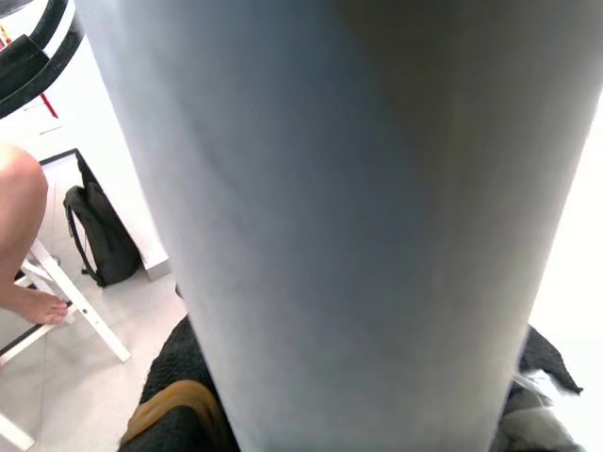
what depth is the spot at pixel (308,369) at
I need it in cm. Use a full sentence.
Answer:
The depth of the spot at pixel (308,369) is 5.8 cm.
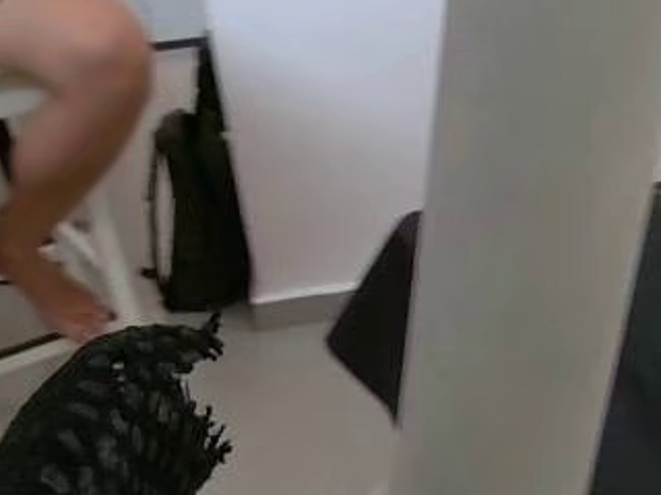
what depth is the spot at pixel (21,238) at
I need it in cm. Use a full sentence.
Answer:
The depth of the spot at pixel (21,238) is 95.5 cm.
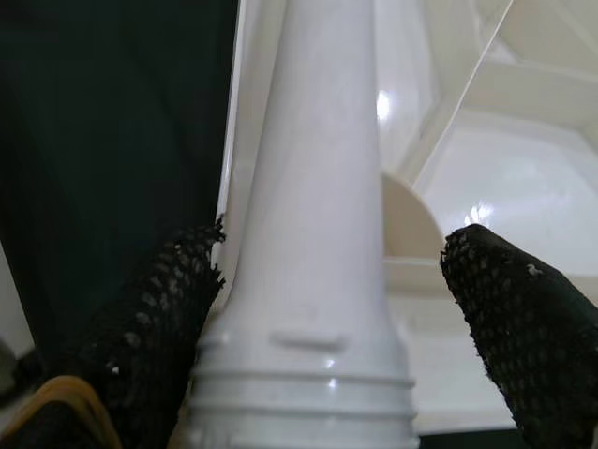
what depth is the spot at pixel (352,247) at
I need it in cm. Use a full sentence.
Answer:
The depth of the spot at pixel (352,247) is 8.4 cm.
